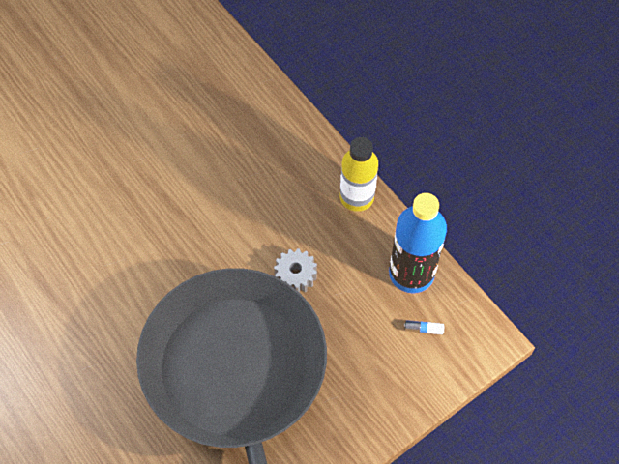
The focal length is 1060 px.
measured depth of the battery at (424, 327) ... 1.38 m
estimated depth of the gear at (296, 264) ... 1.42 m
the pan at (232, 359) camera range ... 1.37 m
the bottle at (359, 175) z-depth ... 1.39 m
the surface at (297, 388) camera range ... 1.36 m
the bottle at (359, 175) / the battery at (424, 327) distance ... 0.22 m
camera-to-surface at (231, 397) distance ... 1.35 m
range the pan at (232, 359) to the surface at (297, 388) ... 0.09 m
